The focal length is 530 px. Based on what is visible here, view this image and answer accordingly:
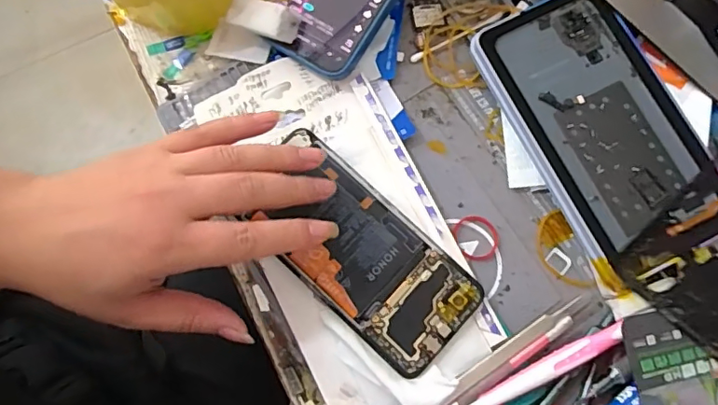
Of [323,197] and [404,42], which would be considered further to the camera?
[404,42]

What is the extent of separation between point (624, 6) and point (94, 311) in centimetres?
37.7

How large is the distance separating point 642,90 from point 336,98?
20.4 cm

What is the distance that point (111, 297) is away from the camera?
0.878 feet

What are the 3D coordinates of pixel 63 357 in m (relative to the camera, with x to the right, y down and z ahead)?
(-0.246, 0.129, 0.439)

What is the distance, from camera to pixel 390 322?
326mm

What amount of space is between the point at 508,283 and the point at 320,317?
12.6 cm

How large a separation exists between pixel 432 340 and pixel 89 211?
0.204 metres

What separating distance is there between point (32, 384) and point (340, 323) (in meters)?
0.251

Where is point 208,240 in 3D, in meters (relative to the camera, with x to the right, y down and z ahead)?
(-0.075, 0.019, 0.264)

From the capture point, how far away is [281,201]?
11.62 inches

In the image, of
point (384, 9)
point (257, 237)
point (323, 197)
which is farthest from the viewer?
point (384, 9)

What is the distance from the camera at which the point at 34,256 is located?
10.12 inches

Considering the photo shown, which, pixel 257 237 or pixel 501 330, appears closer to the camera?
pixel 257 237

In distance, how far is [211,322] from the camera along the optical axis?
0.287m

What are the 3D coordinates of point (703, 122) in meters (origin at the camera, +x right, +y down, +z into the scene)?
(0.232, -0.054, 0.356)

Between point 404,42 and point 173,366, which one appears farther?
point 173,366

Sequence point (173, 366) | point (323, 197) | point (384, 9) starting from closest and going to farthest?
point (323, 197) → point (384, 9) → point (173, 366)

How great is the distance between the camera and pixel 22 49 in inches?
46.66

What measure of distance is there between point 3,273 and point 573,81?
13.81 inches

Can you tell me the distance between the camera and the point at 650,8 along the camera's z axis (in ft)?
1.178

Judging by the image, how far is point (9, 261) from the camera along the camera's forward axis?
0.848 ft

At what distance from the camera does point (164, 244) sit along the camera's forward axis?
25.6cm
